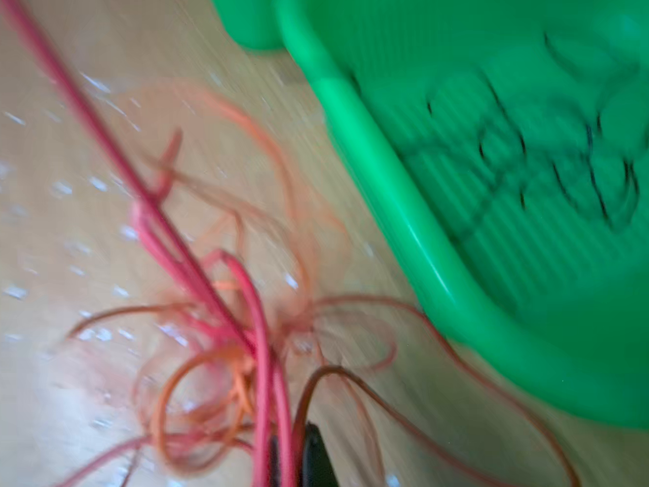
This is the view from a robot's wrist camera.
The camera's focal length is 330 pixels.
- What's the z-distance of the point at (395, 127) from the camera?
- approximately 0.265 m
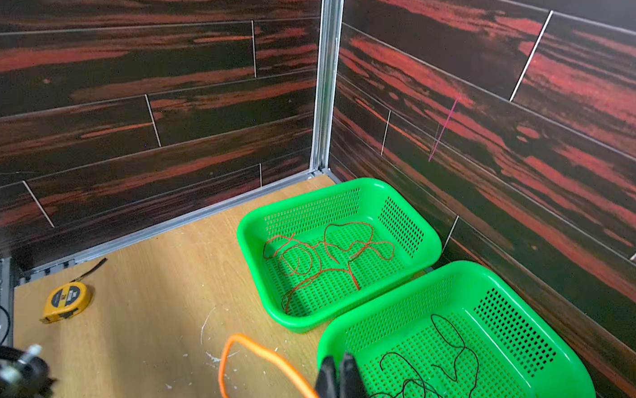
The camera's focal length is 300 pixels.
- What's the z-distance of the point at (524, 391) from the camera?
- approximately 0.490 m
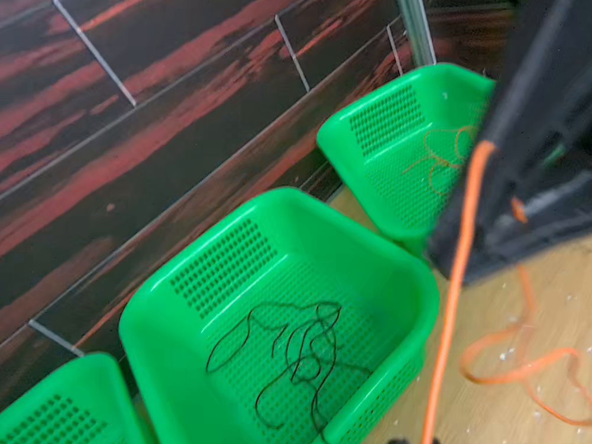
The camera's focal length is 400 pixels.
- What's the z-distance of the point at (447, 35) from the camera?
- approximately 0.743 m
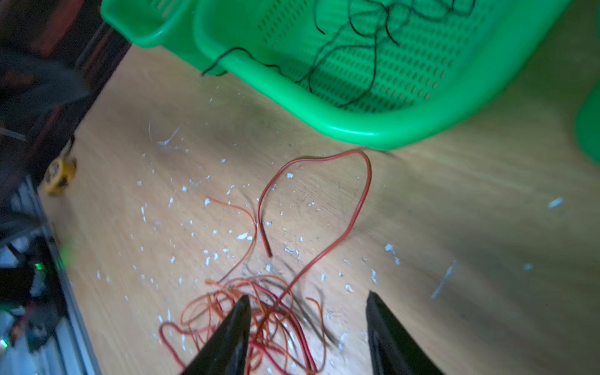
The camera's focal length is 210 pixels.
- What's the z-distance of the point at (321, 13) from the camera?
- approximately 0.269 m
